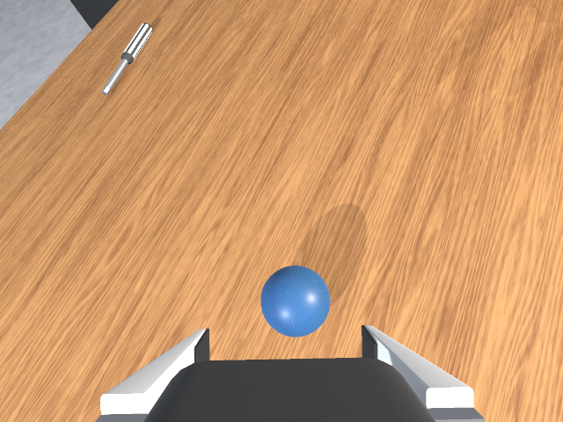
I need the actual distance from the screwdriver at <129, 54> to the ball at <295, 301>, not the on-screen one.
around 473 millimetres
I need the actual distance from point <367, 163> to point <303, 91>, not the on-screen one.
around 135 millimetres
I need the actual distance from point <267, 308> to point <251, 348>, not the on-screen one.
around 59 millimetres
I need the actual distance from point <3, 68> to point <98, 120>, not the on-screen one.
around 2055 millimetres
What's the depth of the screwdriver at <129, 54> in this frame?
around 556 millimetres
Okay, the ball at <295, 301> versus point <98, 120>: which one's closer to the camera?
the ball at <295, 301>
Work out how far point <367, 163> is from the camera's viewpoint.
around 385 millimetres
